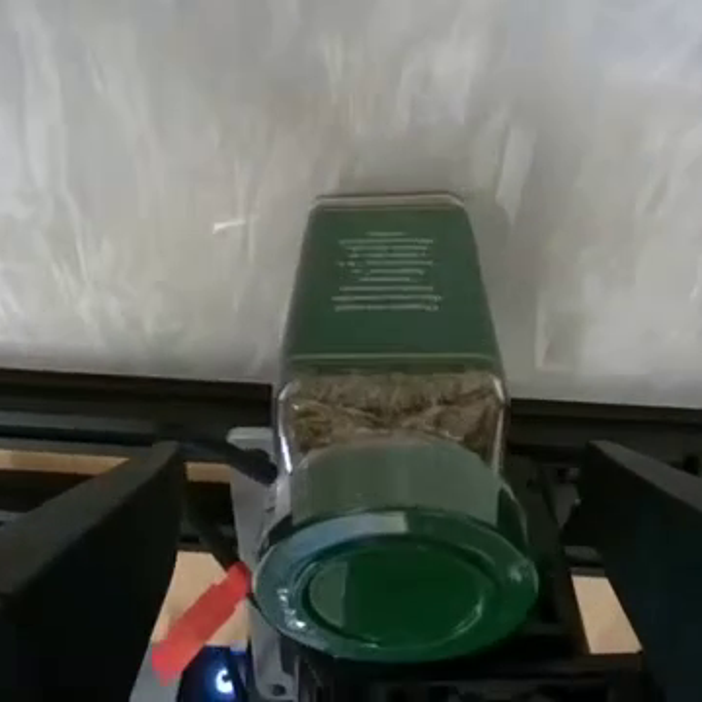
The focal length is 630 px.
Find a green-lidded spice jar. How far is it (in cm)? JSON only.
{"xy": [394, 576], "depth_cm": 10.0}
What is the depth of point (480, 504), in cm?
9.5
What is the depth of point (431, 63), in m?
0.154
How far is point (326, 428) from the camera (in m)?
0.108
